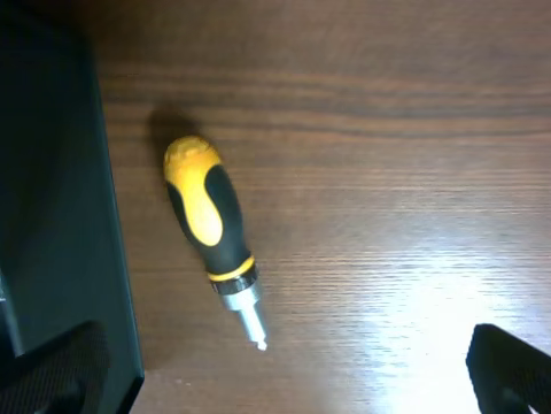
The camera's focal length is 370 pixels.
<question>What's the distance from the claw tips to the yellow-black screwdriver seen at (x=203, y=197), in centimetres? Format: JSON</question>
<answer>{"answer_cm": 9}</answer>
